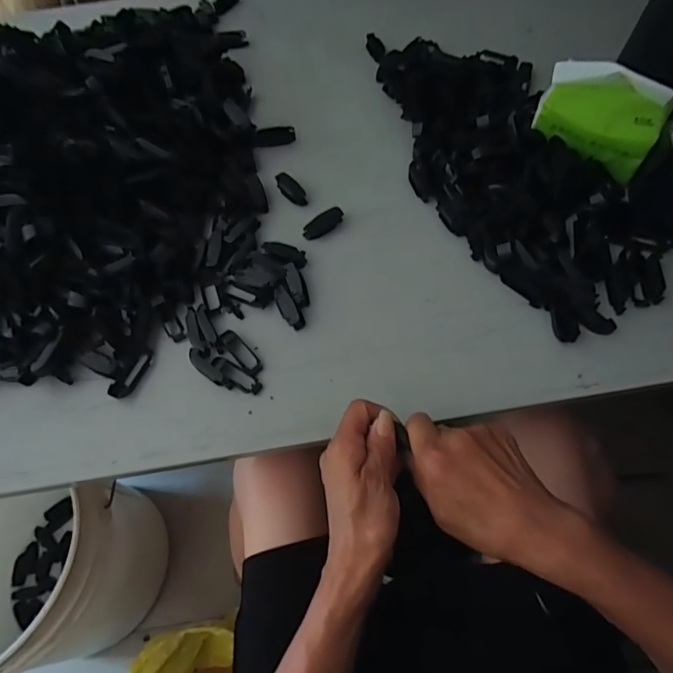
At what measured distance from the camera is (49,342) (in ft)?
1.43

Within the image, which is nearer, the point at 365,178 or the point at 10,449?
the point at 10,449

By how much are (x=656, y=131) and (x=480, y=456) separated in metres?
0.40

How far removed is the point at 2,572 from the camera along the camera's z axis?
0.85m

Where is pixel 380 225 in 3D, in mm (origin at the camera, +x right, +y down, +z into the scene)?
(50, -124, 520)

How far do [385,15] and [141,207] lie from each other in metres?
0.51

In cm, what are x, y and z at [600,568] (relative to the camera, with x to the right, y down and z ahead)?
(15.9, 13.9, 27.9)

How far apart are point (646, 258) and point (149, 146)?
0.54 meters

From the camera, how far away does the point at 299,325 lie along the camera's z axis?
1.517 ft

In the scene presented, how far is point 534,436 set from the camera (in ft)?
1.56

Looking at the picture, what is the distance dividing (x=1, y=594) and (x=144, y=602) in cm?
27.1

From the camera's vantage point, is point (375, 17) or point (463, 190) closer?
point (463, 190)

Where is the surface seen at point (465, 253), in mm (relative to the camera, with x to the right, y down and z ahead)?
(138, -89, 495)

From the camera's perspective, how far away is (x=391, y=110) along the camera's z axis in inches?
23.33

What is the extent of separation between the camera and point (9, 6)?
1424mm

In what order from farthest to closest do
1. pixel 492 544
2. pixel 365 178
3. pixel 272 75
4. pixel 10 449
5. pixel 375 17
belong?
1. pixel 375 17
2. pixel 272 75
3. pixel 365 178
4. pixel 10 449
5. pixel 492 544

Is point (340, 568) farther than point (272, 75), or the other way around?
point (272, 75)

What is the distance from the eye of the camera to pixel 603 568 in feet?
0.92

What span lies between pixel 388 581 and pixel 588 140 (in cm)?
54.0

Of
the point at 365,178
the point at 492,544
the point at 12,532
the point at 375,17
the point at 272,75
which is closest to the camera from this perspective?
the point at 492,544

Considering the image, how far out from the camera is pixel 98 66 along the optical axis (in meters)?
0.54

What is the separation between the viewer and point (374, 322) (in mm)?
469

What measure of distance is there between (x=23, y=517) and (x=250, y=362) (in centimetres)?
76.1
